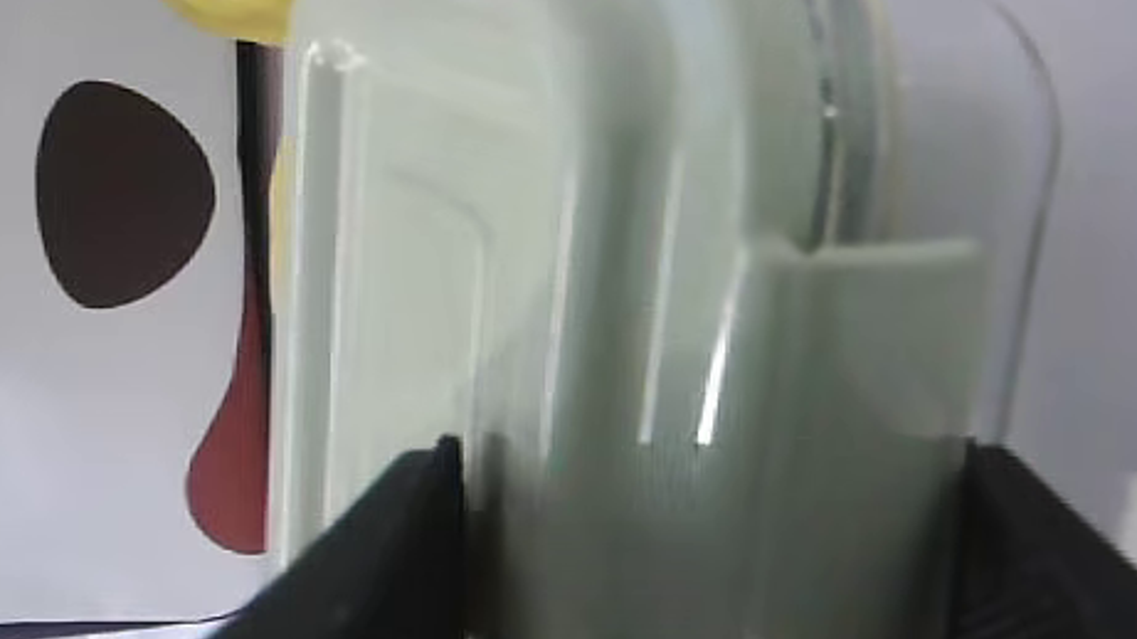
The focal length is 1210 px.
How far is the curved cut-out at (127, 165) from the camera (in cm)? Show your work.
True size: about 5.2 cm
Opposite edges: (127, 90), (127, 302)
Size in pixels = 302 - 90 = 212 px
Distance = focal length * true size / size in pixels = 1210 * 5.2 / 212 = 29.7 cm
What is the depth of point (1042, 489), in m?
0.105
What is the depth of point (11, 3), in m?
0.277
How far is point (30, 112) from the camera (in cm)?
28.0
